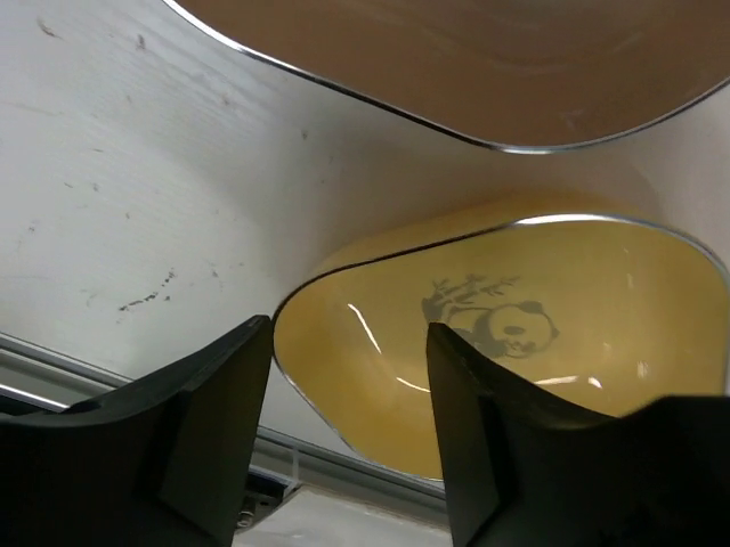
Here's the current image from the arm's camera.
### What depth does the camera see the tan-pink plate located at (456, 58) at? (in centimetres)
11.2 cm.

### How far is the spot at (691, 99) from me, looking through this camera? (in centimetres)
9.1 cm.

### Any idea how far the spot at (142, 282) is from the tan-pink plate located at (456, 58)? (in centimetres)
15.0 cm.

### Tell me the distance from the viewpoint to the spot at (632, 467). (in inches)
1.6 in.

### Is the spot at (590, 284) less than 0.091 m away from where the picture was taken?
Nope.

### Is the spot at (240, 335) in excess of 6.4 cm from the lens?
Yep.

